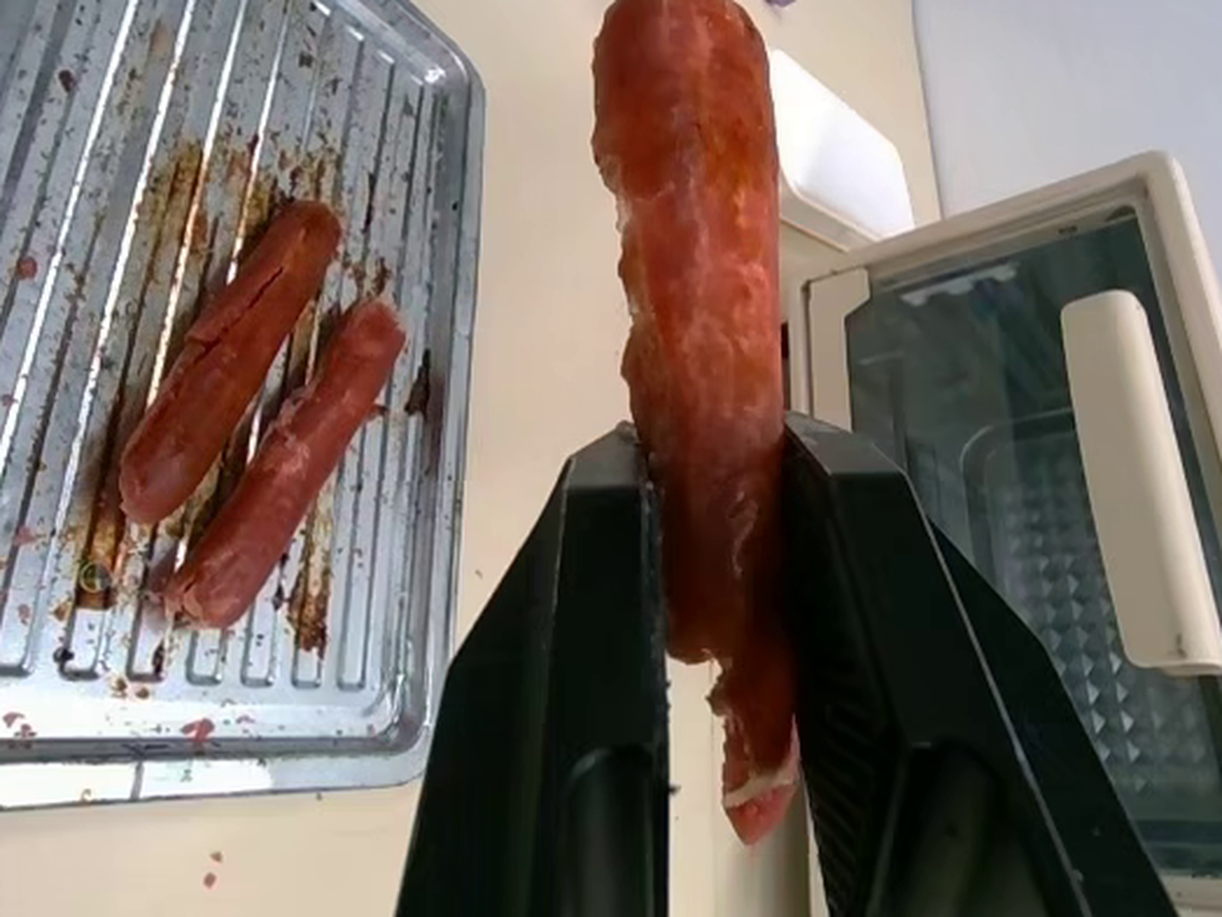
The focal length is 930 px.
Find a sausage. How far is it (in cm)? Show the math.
Pixel: (232, 346)
Edge pixels: (187, 339), (262, 382)
Span in pixels = sqrt((262 - 187)^2 + (382 - 339)^2) = 86 px
Physical span: about 1.8 cm
Depth = focal length * physical span / span in pixels = 930 * 1.8 / 86 = 19.5 cm
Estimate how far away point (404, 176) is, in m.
0.28
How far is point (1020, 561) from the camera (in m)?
0.36
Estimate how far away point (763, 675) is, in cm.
8.2
